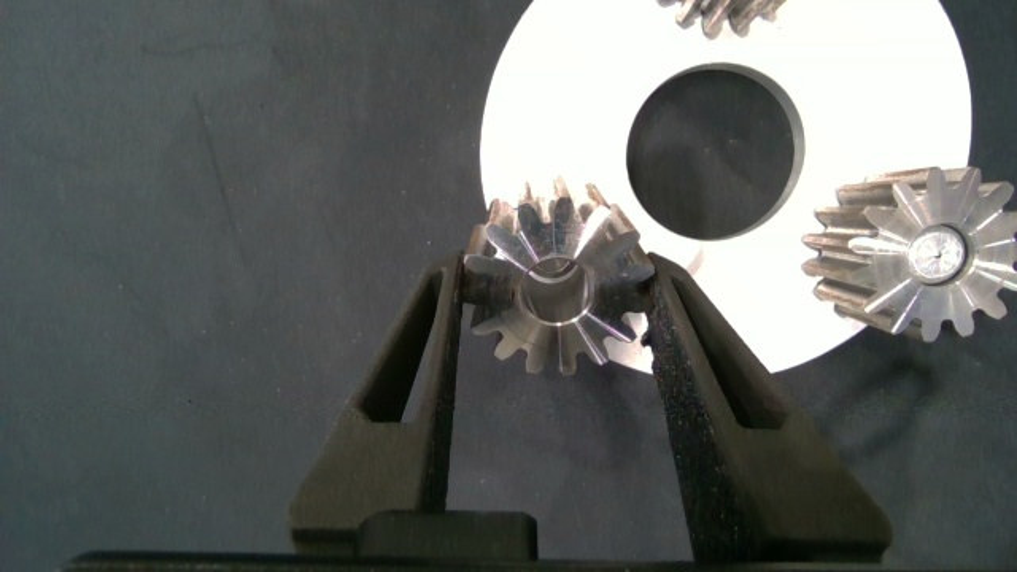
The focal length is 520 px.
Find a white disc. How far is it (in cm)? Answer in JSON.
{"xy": [855, 61], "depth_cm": 14.2}
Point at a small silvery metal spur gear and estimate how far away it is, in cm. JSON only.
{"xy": [560, 267], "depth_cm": 11.6}
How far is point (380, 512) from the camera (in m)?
0.063
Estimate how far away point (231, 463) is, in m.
0.193
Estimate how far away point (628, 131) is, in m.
0.151
